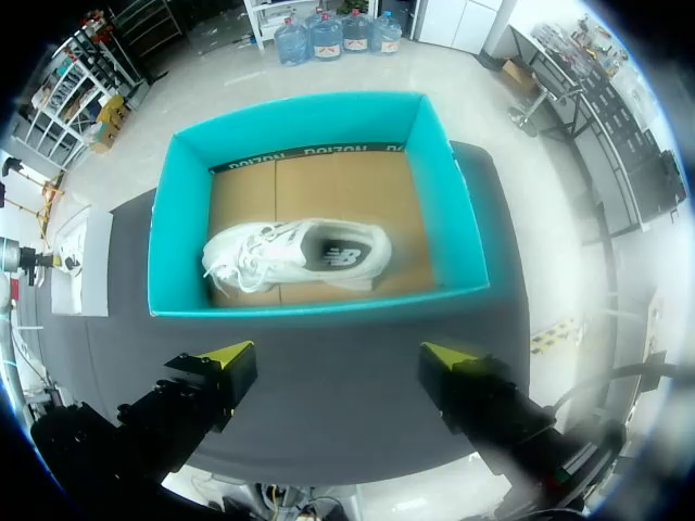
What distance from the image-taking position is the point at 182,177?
0.956 feet

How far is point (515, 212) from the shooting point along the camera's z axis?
1177 millimetres

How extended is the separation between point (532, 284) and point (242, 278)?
1.596m

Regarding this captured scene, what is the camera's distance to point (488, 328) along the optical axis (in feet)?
1.148

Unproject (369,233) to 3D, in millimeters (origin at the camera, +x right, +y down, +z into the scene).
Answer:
(35, -35, 273)

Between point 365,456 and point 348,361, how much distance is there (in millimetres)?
209

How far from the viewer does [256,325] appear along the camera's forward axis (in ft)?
1.180

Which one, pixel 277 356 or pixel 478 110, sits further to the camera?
pixel 478 110

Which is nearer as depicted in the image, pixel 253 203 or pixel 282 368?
pixel 282 368

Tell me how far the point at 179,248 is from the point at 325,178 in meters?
0.274

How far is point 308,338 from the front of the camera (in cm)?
35.6

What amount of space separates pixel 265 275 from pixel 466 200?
0.259m

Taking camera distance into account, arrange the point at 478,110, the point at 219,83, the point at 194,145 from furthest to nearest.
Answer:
the point at 219,83 > the point at 478,110 > the point at 194,145

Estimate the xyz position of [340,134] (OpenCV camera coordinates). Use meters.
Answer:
(0.000, -0.220, 0.346)

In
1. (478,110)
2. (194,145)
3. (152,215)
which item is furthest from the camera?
(478,110)

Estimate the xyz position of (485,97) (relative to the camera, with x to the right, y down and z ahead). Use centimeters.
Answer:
(133.3, -152.5, 136.1)

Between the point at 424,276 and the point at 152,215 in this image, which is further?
the point at 424,276

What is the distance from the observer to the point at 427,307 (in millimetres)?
359

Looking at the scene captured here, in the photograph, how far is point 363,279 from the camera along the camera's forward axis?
0.303 meters

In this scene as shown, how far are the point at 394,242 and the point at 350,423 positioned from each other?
326 mm

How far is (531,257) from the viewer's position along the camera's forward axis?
1122mm

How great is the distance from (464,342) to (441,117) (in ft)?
5.288

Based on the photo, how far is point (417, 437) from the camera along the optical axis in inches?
12.62
